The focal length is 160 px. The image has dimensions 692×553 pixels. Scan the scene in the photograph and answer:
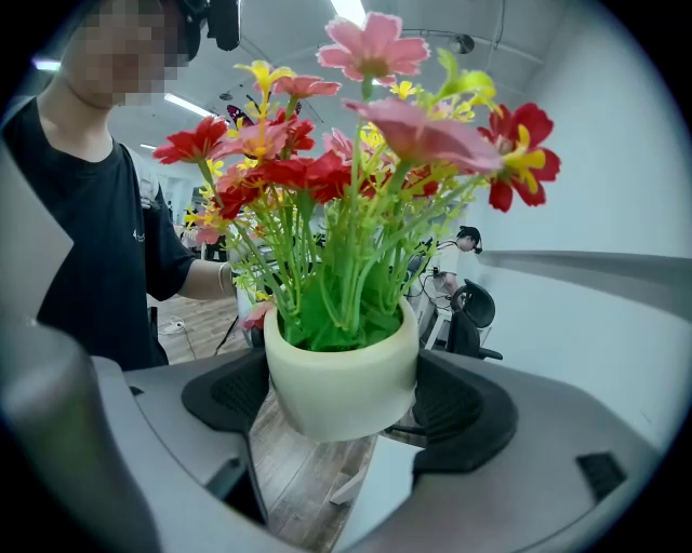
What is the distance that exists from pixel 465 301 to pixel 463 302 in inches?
0.62

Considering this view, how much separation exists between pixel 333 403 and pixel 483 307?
76.8 centimetres

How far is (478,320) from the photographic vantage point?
0.564 metres

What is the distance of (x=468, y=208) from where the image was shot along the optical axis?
78.41 inches

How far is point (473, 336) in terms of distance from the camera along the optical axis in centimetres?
49.7

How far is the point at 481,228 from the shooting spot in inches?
68.68

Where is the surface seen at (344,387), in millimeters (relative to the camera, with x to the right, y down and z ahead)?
(0, 91, 111)

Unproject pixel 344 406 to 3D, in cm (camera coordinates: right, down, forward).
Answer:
(0.0, 11.3, 11.3)

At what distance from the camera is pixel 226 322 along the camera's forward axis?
1.666 metres

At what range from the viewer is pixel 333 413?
11.4cm

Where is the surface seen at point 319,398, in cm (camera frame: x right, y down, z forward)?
(-2.0, 10.4, 11.3)

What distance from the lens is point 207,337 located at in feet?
4.331

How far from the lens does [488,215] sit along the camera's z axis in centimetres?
161.7

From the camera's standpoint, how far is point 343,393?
111mm
